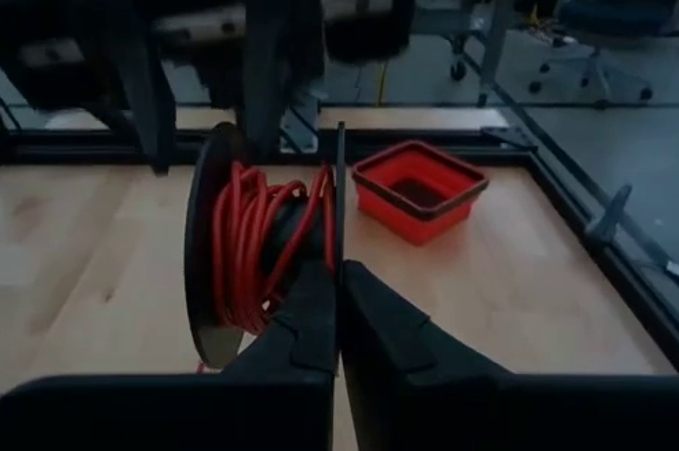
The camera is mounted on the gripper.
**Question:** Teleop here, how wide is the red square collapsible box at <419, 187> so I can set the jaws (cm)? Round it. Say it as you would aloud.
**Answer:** thirteen centimetres

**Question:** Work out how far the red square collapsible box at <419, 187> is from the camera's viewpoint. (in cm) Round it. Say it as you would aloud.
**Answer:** fifty-five centimetres

